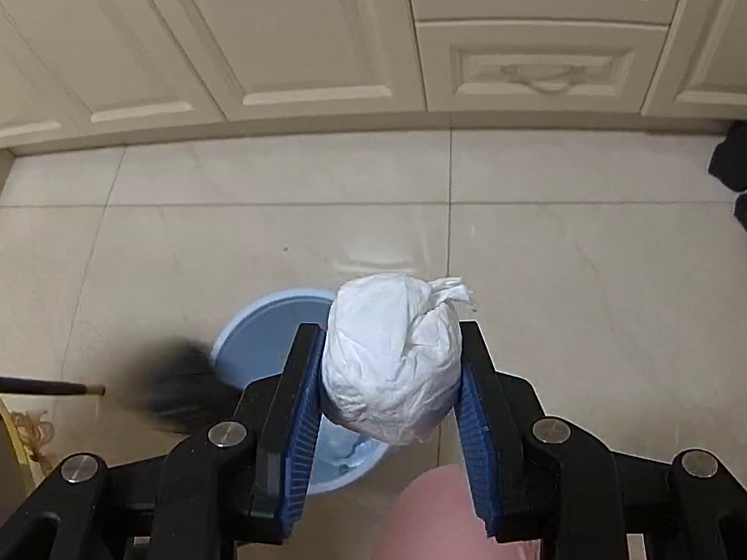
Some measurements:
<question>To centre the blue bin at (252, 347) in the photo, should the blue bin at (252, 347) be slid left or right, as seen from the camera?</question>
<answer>Right</answer>
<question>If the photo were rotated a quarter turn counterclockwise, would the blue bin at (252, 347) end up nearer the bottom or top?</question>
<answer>Bottom</answer>
